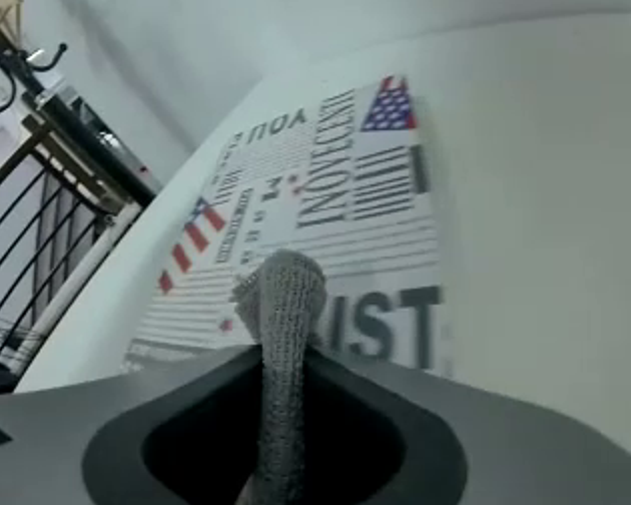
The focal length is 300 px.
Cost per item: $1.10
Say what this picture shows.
A gripper holds a bunched grey knit fabric above a white surface where a flat sheet printed with text and American flag motifs lies.

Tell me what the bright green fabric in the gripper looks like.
It's grey, not green, with a knit texture.

Tell me how far it is between the point at 119,249 and the grey knit cloth at 277,385. Give it in cm. Leave out the unit.
30.8

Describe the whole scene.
A dark gripper at the bottom of the view pinches a piece of grey knit fabric. Behind it, a flat sheet with printed lettering, stripes and flag designs rests on a white surface. Dark metal bars and hooks are visible at the left edge.

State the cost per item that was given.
The cost per item is $1.10.

is the camera less than 4cm away from the grey knit cloth at 277,385
(Y/N)
N

